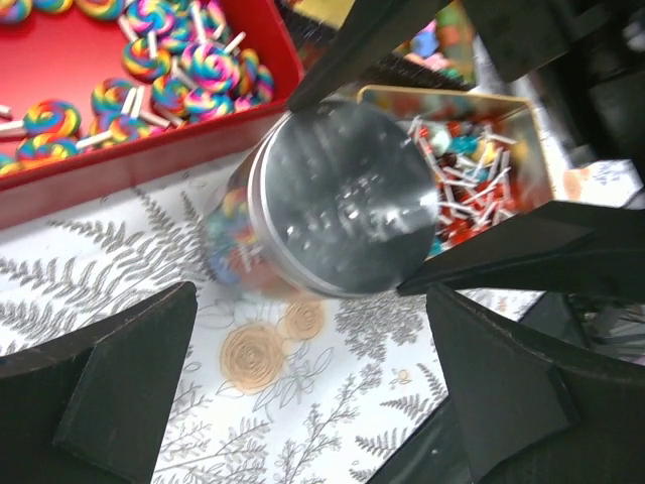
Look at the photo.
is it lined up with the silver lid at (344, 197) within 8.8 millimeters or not Nope.
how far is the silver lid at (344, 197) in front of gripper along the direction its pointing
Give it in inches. 1.4 inches.
